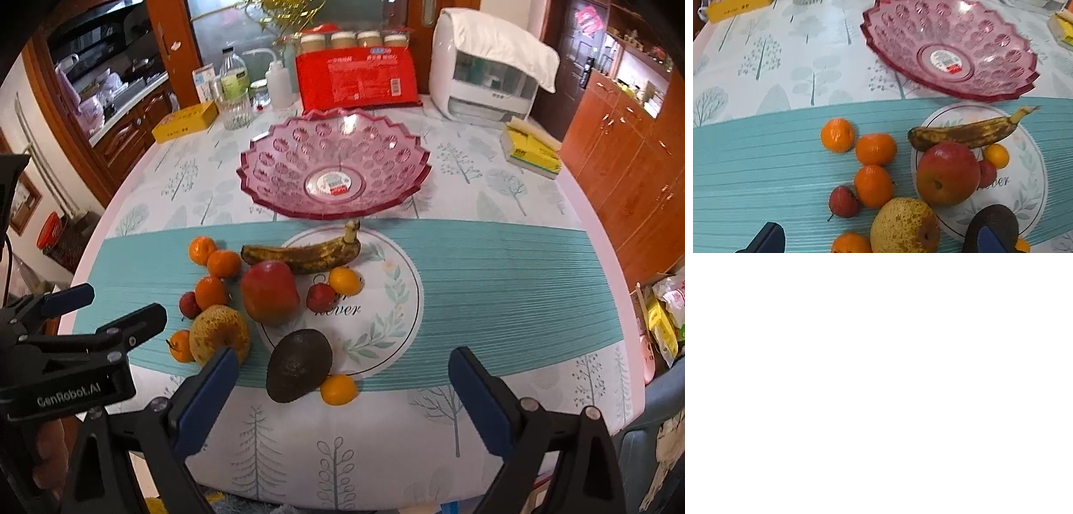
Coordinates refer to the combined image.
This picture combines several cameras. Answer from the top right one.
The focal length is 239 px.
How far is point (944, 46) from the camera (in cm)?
38.0
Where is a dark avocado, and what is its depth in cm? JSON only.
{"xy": [998, 216], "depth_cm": 21.5}
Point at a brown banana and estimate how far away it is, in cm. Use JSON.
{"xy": [966, 132], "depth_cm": 26.9}
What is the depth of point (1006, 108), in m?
0.330
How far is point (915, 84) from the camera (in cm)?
34.1
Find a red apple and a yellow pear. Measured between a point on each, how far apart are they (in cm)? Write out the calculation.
Red apple: pixel (948, 173), depth ≈ 22.1 cm
Yellow pear: pixel (905, 235), depth ≈ 19.4 cm
Gap in the image plane ≈ 6.7 cm
Depth gap = 22.1 − 19.4 = 2.7 cm
Total distance = √(gap in the image plane² + depth gap²) = √(6.7² + 2.7²) = 7.2 cm
